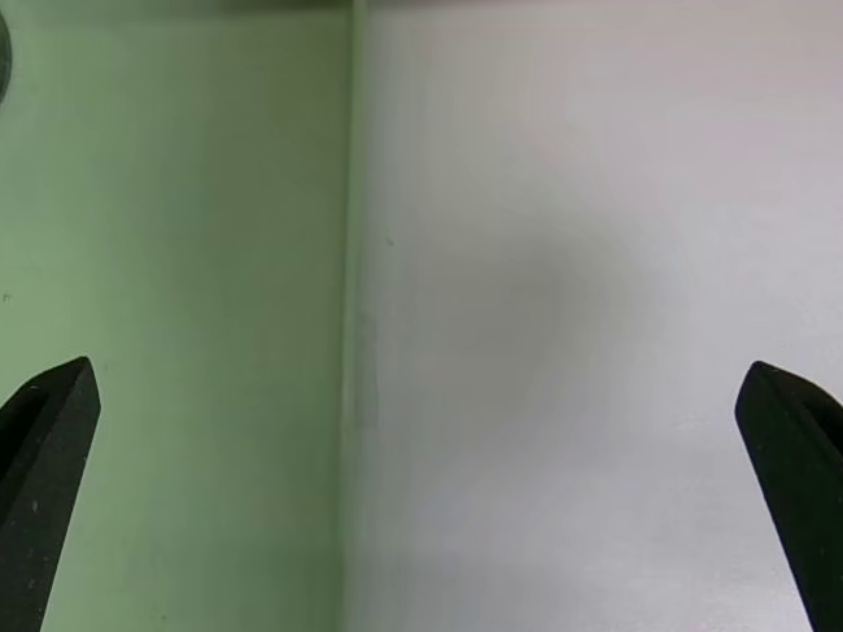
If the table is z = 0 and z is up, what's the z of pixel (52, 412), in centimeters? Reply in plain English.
Pixel (52, 412) is 14.1 centimeters above the table.

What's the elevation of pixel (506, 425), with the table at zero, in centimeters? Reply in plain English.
Relative to the table, the height of pixel (506, 425) is 0.0 centimeters.

